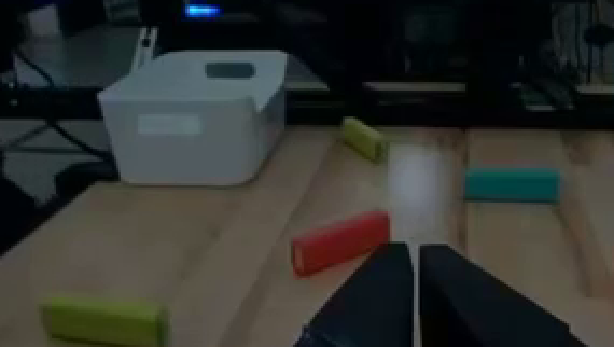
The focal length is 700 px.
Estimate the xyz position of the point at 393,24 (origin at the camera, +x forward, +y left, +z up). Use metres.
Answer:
(1.041, -0.130, 0.223)

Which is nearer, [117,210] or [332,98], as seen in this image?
[117,210]

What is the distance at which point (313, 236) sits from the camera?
1.561 ft

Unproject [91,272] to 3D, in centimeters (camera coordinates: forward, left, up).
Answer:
(48.9, 14.6, -6.7)

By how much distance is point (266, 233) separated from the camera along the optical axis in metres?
0.531

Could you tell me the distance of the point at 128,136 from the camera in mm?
609

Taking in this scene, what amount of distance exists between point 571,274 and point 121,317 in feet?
0.920

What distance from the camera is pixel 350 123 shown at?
69.8cm

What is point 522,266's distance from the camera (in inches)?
18.28

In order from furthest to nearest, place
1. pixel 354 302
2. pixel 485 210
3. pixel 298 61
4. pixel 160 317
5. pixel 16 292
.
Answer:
pixel 298 61 > pixel 485 210 > pixel 16 292 > pixel 160 317 > pixel 354 302

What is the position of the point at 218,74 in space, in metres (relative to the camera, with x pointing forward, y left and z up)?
(0.765, 0.095, 0.108)

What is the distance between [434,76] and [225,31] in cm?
30.7

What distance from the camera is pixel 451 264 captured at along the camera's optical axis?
0.095m

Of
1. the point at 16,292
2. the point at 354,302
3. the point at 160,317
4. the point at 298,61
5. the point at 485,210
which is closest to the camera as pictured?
the point at 354,302

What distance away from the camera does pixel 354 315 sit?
0.258ft

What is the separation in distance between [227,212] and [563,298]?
0.267 meters

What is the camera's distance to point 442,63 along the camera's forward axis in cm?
94.2

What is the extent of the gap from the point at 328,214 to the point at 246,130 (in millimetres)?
108

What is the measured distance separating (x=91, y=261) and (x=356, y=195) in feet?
0.702

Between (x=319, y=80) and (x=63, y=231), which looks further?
(x=319, y=80)

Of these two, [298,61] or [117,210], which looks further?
[298,61]

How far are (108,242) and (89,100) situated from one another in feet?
1.191

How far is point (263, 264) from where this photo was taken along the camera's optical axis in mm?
485
